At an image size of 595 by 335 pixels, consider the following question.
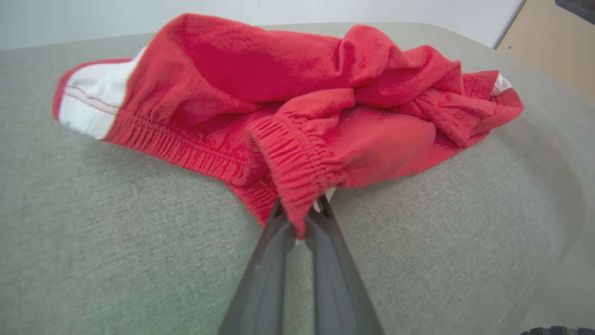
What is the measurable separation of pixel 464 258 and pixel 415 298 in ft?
0.14

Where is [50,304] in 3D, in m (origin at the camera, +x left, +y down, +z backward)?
(0.098, 0.057, -0.083)

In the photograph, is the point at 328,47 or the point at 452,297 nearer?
the point at 452,297

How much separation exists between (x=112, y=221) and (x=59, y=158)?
5.9 cm

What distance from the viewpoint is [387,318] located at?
102 millimetres

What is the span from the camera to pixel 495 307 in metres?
0.11

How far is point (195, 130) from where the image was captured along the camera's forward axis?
131 millimetres

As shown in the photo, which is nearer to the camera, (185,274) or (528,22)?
(185,274)

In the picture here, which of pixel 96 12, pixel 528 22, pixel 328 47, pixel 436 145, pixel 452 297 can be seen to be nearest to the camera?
pixel 452 297

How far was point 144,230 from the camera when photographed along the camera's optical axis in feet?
0.35

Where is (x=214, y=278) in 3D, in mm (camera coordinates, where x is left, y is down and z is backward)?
(36, 52, -99)

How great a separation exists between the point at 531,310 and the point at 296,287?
0.13m

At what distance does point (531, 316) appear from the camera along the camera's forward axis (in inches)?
4.37

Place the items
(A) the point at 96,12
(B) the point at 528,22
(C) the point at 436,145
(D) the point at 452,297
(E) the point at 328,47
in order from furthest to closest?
(B) the point at 528,22 → (A) the point at 96,12 → (C) the point at 436,145 → (E) the point at 328,47 → (D) the point at 452,297

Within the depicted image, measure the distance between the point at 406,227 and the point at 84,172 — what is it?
184mm

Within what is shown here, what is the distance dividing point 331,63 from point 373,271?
120 millimetres

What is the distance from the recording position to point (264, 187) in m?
0.12

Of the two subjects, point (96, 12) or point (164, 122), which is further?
point (96, 12)

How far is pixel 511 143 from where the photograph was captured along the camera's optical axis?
20.4cm

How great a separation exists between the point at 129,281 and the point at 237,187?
6.2 cm

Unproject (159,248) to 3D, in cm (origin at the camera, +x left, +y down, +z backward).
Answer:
(6.3, 4.0, -10.3)

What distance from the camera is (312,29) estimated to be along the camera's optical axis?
379 mm

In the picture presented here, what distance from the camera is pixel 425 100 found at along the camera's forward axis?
174mm
